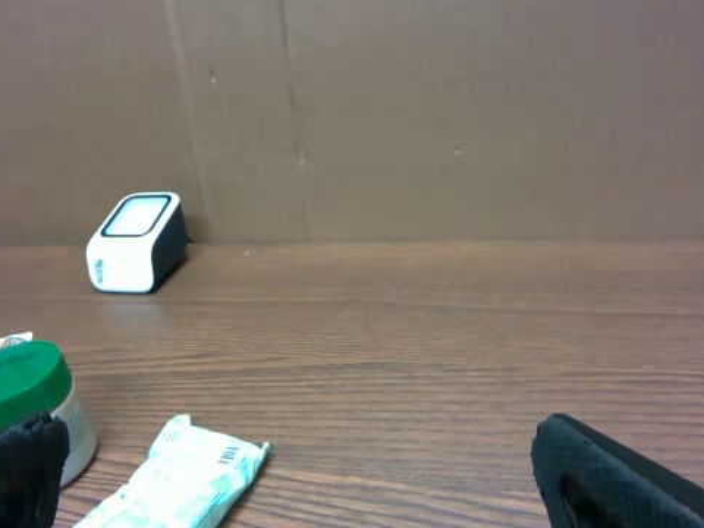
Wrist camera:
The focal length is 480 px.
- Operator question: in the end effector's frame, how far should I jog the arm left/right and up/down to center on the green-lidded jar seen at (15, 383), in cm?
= left: 18.4, down: 12.0
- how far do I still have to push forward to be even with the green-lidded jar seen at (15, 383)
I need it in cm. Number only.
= 16.3
